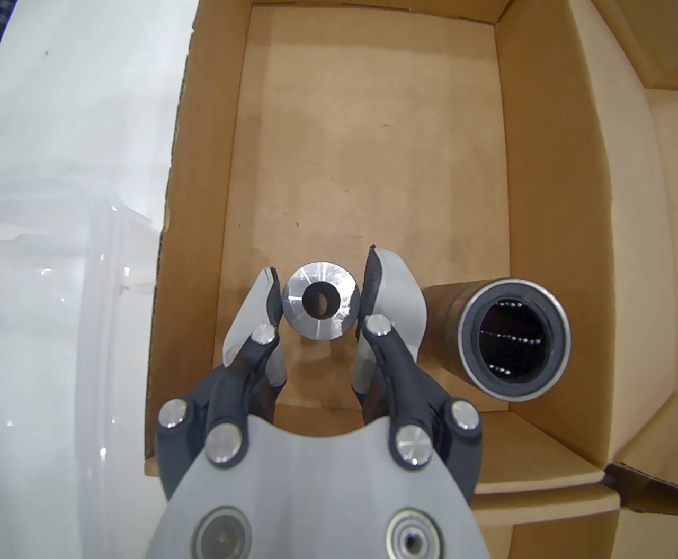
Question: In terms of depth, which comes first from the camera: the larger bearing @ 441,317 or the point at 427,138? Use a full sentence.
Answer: Measured from the camera, the closer of the larger bearing @ 441,317 and the point at 427,138 is the larger bearing @ 441,317.

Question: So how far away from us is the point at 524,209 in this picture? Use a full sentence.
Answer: The camera is separated from the point at 524,209 by 6.6 in.

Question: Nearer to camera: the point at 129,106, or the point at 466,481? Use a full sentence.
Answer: Of the point at 466,481 and the point at 129,106, the one nearer the lens is the point at 466,481.

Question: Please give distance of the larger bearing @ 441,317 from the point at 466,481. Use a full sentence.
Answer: Going straight from the larger bearing @ 441,317 to the point at 466,481 covers 2.8 in.

